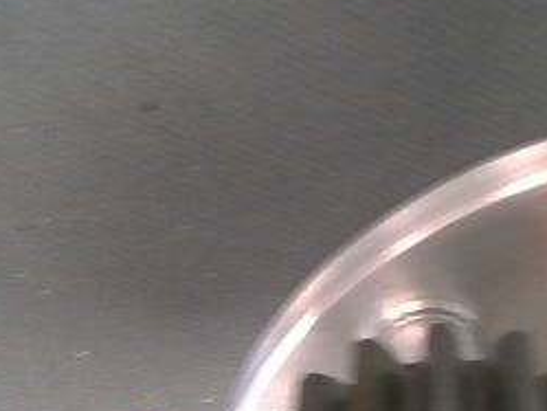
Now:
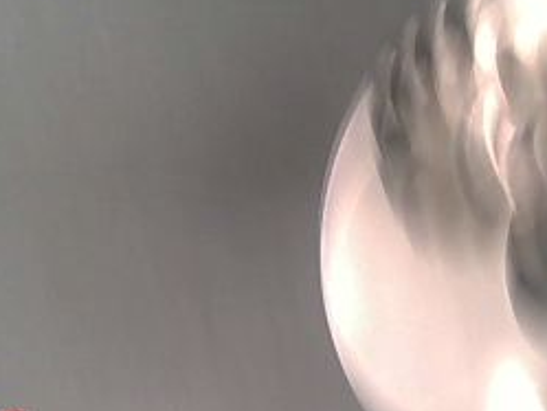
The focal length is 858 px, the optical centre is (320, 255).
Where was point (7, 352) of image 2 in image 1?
out of view
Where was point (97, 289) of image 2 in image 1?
out of view
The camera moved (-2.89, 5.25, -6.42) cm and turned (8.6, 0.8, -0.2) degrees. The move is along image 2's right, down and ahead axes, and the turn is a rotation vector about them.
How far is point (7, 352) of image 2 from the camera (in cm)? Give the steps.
Same point in image 1: out of view, so can't triangulate
Depth by eye ~ 20.5 cm
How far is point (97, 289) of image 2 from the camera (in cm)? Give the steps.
Same point in image 1: out of view, so can't triangulate
Depth by eye ~ 19.9 cm
